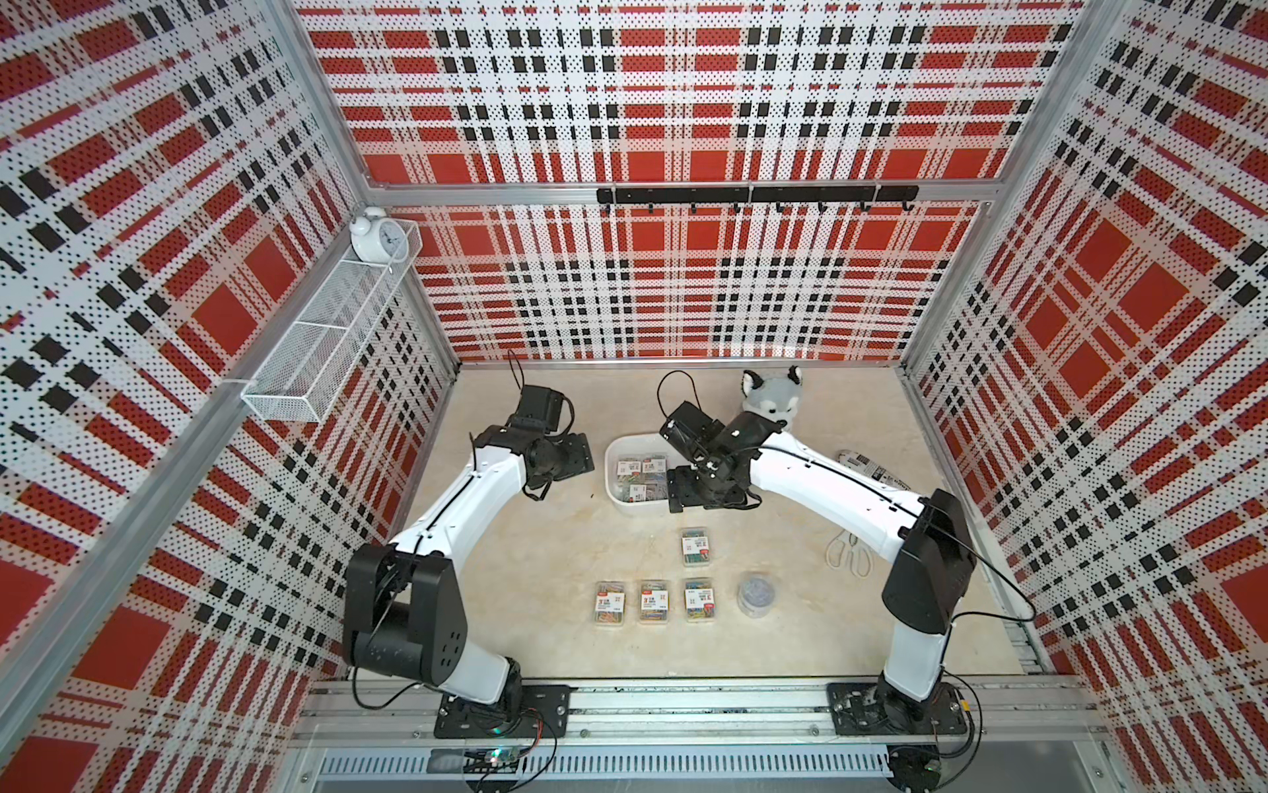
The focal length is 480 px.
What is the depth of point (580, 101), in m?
0.81
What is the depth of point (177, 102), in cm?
57.3
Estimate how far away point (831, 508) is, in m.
0.52
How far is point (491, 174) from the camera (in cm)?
90.5
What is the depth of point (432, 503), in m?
1.00
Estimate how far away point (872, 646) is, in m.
0.83
